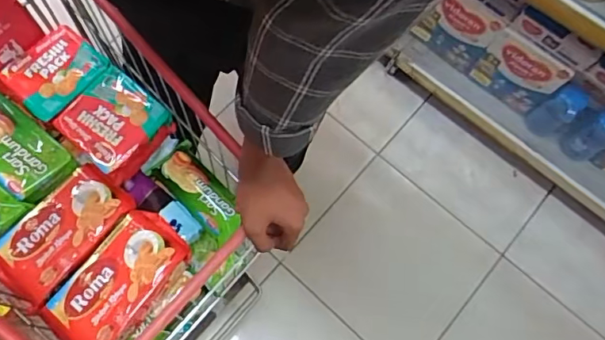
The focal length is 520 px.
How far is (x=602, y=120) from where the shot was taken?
1301mm

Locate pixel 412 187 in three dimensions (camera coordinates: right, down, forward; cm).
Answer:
(31.5, 4.9, 155.7)

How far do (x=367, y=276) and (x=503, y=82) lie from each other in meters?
0.614

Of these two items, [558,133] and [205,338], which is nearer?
[205,338]

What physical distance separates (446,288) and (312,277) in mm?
367

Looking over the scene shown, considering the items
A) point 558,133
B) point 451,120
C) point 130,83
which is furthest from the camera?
point 451,120

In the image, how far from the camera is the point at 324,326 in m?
1.377

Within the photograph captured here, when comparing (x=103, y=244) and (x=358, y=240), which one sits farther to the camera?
(x=358, y=240)

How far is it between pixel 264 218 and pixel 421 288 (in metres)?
0.994

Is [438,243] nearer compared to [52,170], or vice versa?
[52,170]

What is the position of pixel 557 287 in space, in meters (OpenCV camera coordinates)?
(0.696, 0.322, 1.541)

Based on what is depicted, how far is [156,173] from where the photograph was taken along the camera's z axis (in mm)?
803

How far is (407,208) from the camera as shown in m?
1.545

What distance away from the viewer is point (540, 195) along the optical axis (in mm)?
1514

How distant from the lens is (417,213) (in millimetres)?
1538

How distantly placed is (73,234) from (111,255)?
0.062m

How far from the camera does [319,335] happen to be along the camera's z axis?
4.467 feet

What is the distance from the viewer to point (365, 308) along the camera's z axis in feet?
4.673

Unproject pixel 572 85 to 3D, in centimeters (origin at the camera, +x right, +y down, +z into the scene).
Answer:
(59.5, -19.1, 122.2)

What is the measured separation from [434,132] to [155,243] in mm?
1102

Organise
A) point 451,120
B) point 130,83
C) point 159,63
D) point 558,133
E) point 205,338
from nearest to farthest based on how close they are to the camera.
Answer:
point 159,63, point 130,83, point 205,338, point 558,133, point 451,120

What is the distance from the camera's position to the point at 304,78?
0.376m

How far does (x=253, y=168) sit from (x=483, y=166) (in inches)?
43.41
